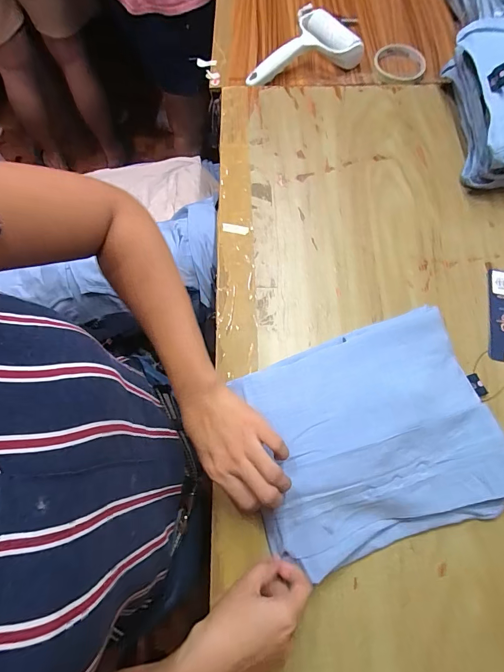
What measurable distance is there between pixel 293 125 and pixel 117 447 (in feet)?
1.682

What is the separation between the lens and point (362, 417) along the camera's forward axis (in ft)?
1.176

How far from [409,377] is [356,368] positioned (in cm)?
5.5

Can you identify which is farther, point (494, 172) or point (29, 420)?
point (494, 172)

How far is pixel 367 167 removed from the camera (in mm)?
512

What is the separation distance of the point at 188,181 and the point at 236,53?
30.6cm

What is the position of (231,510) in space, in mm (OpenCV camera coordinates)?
(-20, 172, 365)

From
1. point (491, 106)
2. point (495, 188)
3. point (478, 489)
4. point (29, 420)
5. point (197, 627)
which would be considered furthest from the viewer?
point (495, 188)

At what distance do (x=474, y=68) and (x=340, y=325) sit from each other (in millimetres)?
402

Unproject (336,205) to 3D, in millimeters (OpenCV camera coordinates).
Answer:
(116, -180, 487)

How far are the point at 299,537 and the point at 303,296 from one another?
260mm

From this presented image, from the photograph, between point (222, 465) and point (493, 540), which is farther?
point (493, 540)

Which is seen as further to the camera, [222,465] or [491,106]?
[491,106]

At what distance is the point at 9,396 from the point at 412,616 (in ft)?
1.284

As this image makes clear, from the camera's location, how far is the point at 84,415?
210mm

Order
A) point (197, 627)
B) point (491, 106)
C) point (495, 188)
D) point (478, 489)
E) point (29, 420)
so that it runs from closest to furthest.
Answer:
point (29, 420), point (197, 627), point (478, 489), point (491, 106), point (495, 188)

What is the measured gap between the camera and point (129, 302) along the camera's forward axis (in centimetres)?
32.3

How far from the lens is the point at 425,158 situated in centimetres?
53.0

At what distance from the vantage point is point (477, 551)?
0.364 m

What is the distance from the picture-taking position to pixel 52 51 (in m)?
1.197

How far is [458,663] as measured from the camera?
33.6 cm

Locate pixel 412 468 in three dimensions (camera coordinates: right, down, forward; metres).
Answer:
(0.155, 0.127, 0.356)

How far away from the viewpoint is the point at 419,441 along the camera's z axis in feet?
1.177
